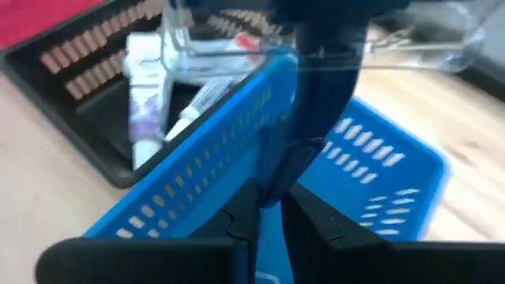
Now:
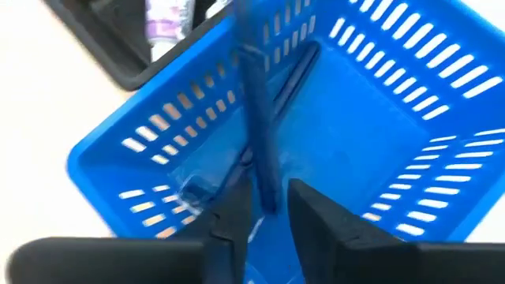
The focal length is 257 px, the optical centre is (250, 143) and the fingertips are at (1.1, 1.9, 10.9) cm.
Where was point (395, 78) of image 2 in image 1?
[335, 154]
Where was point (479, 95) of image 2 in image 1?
[394, 165]
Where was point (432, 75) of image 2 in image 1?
[358, 151]
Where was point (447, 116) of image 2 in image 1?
[377, 179]
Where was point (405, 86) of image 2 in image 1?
[343, 159]
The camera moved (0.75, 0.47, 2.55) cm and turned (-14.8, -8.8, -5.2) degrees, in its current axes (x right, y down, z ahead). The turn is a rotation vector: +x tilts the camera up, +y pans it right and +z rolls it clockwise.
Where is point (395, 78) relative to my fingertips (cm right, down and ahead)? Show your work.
Match in image 1: (335, 154)
Lens distortion: small, but the parallax is too slight for a reliable depth
Depth by eye ~ 14.0 cm
Right of the camera = (x - centre x) * depth / focal length = (395 - 250) * 14.0 / 257 = 7.9 cm
Down from the camera = (y - centre y) * depth / focal length = (78 - 143) * 14.0 / 257 = -3.5 cm
From the fingertips = (right, down, depth) - fingertips = (7.9, -3.5, 14.0) - (1.1, 1.9, 10.9) = (6.8, -5.4, 3.1) cm
Would closing now pinch that exact spot? no
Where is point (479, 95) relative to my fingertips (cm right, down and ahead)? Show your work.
Match in image 1: (394, 165)
Lens distortion: small
Corrected for the turn = (394, 165) rotated by (14.8, 8.8, 5.2) degrees = (452, 113)
Disparity in x = 452 - 479 = -27 px
Pixels from centre = 452 - 250 = 202 px
Depth = (focal length * move right - pixels from centre * move ahead) / disparity = (257 * 0.75 - 202 * 2.55) / (-27) = (192.75 - 515.1) / (-27) = -322.35 / (-27) = 11.9 cm
Right of the camera = (x - centre x) * depth / focal length = (479 - 250) * 11.9 / 257 = 10.6 cm
Down from the camera = (y - centre y) * depth / focal length = (95 - 143) * 11.9 / 257 = -2.2 cm
From the fingertips = (right, down, depth) - fingertips = (10.6, -2.2, 11.9) - (1.1, 1.9, 10.9) = (9.5, -4.1, 1.0) cm
Would closing now pinch that exact spot? no
